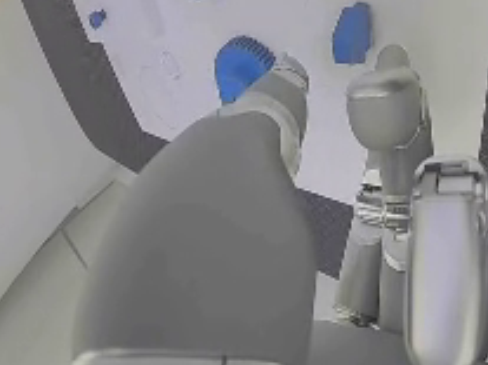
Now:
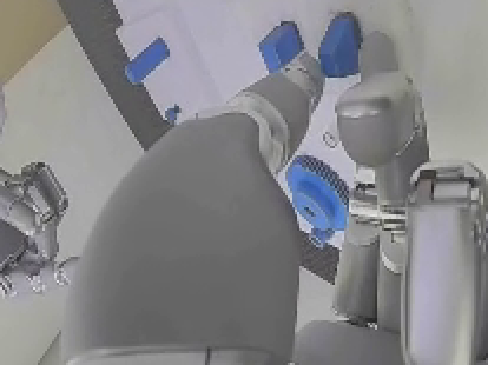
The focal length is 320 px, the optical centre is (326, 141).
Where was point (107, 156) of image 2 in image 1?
[38, 132]
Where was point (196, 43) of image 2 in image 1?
out of view
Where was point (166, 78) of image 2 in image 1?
out of view
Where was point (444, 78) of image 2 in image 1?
out of view
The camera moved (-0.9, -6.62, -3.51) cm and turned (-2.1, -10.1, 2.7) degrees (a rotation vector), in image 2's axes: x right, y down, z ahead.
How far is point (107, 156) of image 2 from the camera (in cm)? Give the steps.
Match in image 1: (38, 132)
Lens distortion: too large to triangulate
Depth ≈ 112.1 cm
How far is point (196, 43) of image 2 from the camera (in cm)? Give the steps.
Match in image 1: out of view, so can't triangulate
Depth ≈ 22.2 cm
